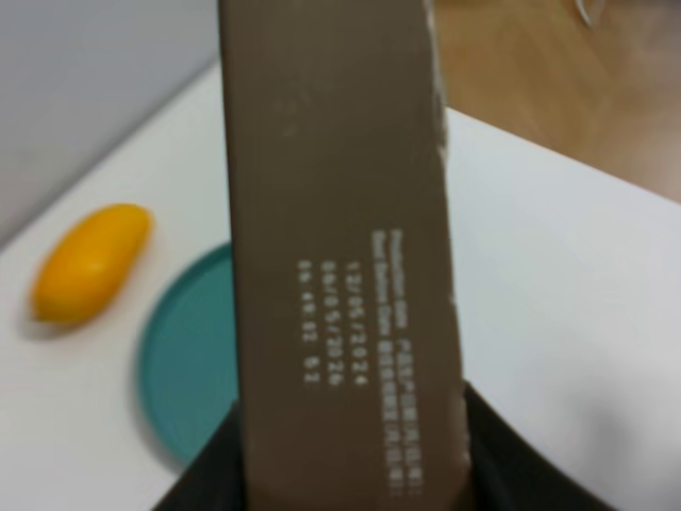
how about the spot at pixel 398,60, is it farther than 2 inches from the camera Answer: Yes.
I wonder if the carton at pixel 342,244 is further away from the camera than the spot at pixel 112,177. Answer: No.
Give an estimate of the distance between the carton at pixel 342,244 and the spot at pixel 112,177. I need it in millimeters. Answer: That's roughly 626 millimeters.
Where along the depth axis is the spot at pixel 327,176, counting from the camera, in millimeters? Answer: The camera is 93 millimeters from the spot at pixel 327,176.
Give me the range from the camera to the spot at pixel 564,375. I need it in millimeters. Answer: I'd estimate 491 millimeters.
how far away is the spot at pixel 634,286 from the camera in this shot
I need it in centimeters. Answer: Looks like 53.8 centimeters.
